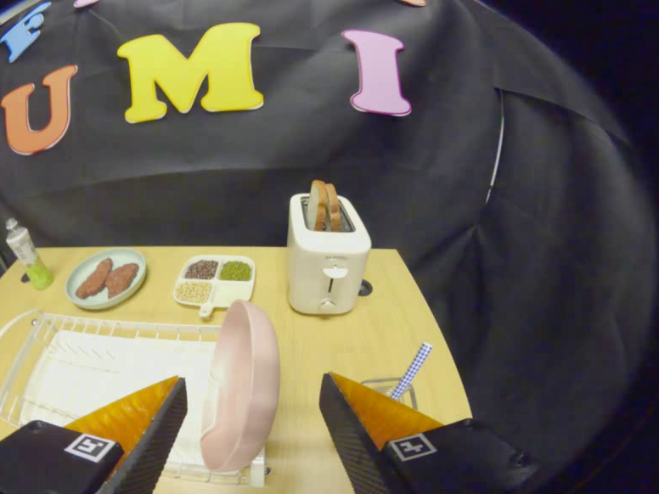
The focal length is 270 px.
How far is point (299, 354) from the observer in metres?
0.421

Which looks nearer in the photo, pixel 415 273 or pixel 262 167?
pixel 262 167

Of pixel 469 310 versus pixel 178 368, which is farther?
pixel 469 310

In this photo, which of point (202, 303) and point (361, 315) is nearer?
point (202, 303)

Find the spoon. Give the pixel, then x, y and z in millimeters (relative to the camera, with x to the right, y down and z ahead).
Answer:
[411, 370], at (100, 149, 266)

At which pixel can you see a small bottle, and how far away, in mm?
(29, 255), 330 mm

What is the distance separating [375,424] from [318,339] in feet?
1.283

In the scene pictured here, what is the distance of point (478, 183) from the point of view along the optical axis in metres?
0.789

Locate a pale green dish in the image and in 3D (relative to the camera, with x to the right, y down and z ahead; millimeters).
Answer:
[107,279], at (-481, 74, 453)

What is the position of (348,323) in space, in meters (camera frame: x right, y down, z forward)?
(0.041, 0.165, 0.505)

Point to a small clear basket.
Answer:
(377,386)

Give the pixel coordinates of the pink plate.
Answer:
[242,384]

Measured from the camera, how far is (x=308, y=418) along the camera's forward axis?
1.040 ft

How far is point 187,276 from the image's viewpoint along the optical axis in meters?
0.526

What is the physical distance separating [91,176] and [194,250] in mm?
401

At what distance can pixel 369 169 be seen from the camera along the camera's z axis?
0.716 metres

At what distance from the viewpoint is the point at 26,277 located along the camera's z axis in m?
0.392

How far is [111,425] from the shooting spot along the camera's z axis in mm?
55

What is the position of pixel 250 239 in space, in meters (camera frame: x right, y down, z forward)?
(-0.223, -0.025, 0.755)

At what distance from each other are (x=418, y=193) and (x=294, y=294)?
1.747 feet

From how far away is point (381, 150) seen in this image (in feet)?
2.262

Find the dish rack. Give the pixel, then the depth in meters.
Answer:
(45, 357), 0.235 meters

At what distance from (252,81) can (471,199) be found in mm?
753
